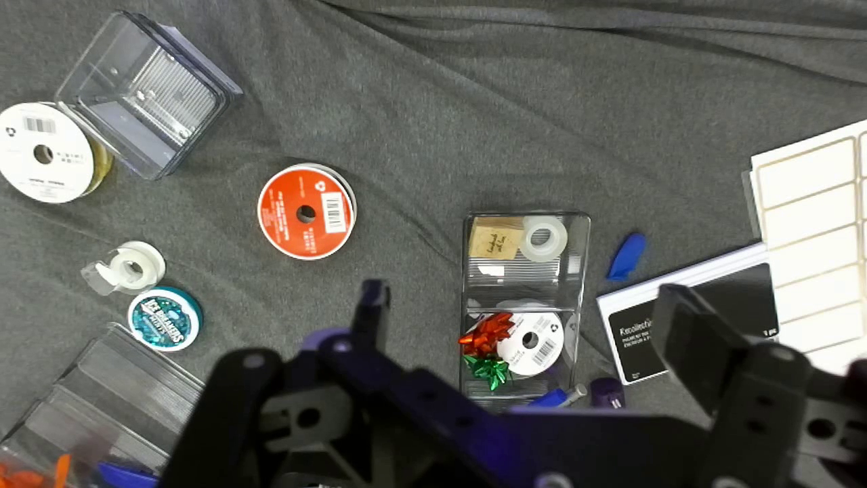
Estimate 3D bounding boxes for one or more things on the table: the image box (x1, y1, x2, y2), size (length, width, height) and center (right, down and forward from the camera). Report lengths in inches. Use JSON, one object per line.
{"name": "clear plastic container", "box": [55, 11, 242, 180], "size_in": [4.5, 4.4, 3.0], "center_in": [-10.3, -5.5, 18.6]}

